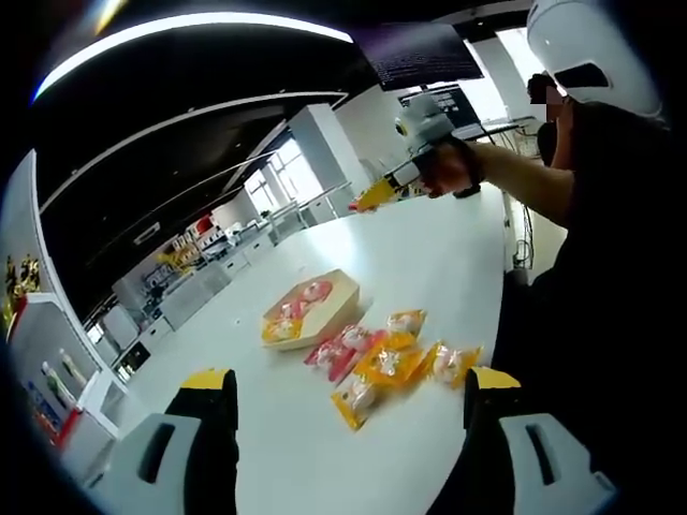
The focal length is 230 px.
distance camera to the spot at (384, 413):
0.2 m
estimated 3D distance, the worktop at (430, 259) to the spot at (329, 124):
4.5 m
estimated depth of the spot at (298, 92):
3.1 m
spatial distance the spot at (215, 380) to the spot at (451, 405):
0.2 m
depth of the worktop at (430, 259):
0.4 m
